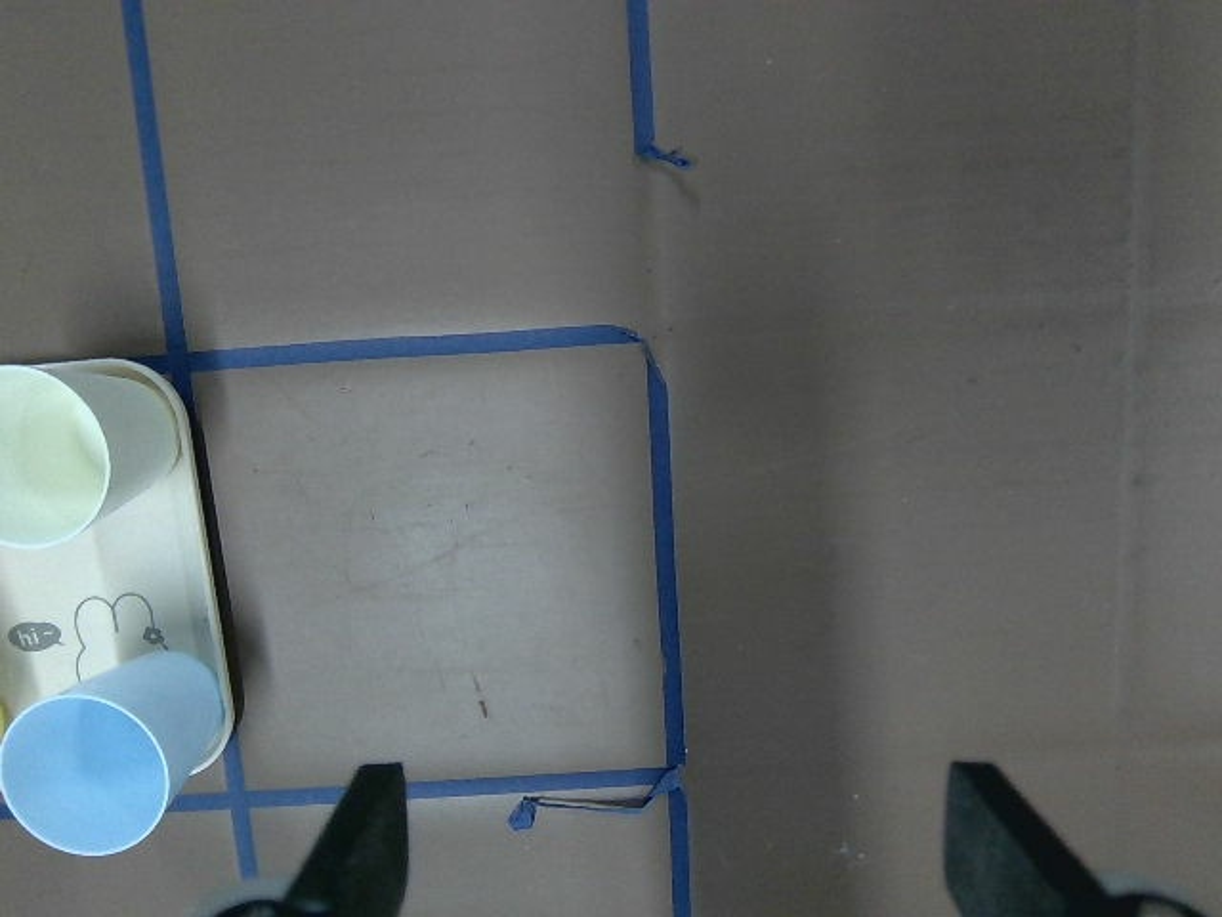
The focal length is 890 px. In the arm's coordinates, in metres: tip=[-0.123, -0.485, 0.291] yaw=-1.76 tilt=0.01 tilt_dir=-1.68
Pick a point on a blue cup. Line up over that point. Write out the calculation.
Blue cup: at (96, 759)
Going straight down, the gripper lands at: (640, 508)
Gap right in the image ≈ -0.275 m
Gap up in the image ≈ -0.117 m
Image right, in the arm's axes = (cos(yaw), sin(yaw)) = (cos(-1.76), sin(-1.76)) = (-0.188, -0.982)
Image up, in the arm's axes = (-sin(yaw), cos(yaw)) = (0.982, -0.188)
Move = gap right · image right + gap up · image up = -0.275 · (-0.188, -0.982) + (-0.117) · (0.982, -0.188) = (-0.063, 0.292) m
New position = tip + move = (-0.123, -0.485) + (-0.063, 0.292) = (-0.186, -0.193) m
Length of the move = √((-0.063)² + 0.292²) = 0.299 m
Lined up before the move (within 0.02 m)? 0.299 ≥ 0.02, so no
